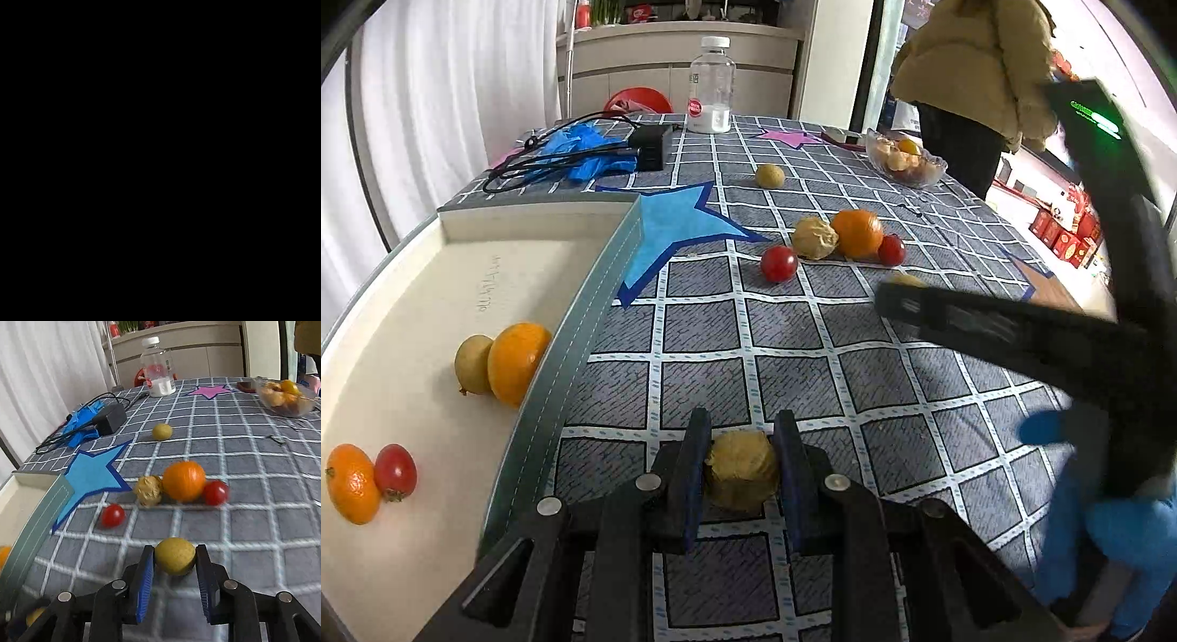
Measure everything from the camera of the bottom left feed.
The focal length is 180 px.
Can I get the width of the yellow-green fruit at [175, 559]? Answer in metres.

approx. 0.025 m

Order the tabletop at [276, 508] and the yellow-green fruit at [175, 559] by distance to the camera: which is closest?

the yellow-green fruit

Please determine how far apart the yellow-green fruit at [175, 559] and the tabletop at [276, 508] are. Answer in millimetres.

approx. 103 mm

